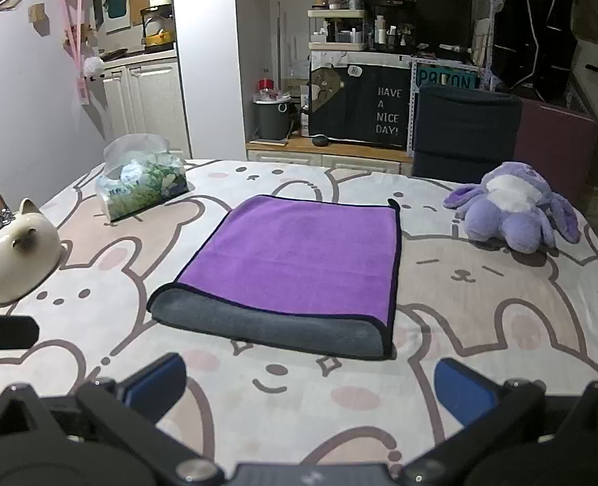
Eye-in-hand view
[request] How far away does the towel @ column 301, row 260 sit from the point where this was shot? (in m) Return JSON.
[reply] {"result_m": 0.545}
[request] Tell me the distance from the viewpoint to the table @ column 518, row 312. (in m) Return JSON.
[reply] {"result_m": 0.442}
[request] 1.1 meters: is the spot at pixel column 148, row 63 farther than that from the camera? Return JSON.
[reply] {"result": true}
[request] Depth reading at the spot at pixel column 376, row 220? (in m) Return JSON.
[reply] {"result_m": 0.627}
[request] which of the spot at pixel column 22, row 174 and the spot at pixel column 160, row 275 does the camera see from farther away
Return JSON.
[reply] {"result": "spot at pixel column 22, row 174"}
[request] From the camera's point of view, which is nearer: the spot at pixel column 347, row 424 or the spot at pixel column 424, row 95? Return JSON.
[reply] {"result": "spot at pixel column 347, row 424"}
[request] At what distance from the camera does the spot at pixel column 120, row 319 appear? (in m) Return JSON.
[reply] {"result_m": 0.460}
